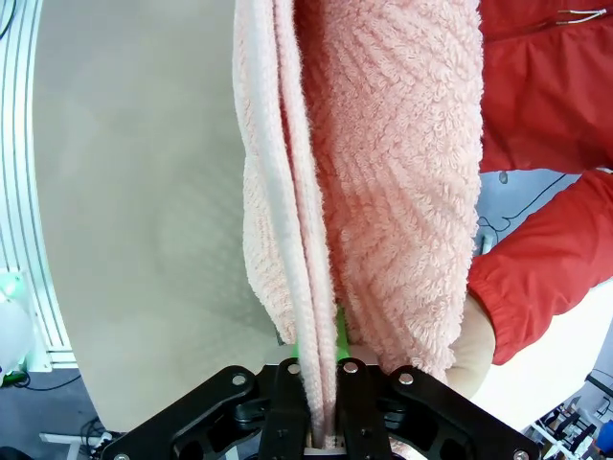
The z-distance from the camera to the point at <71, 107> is 390 mm.
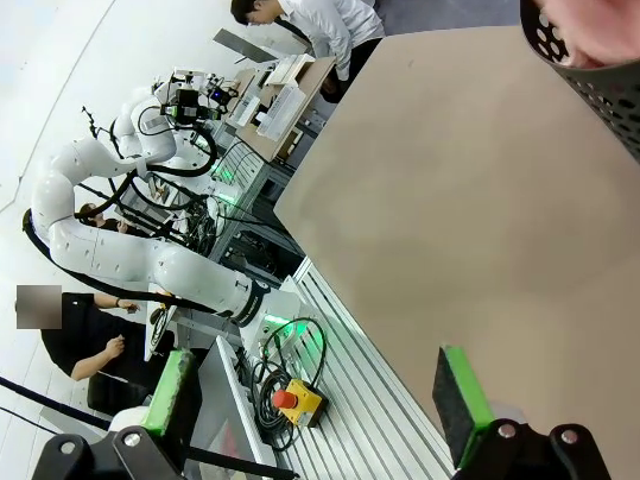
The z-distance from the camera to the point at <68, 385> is 2530 mm.
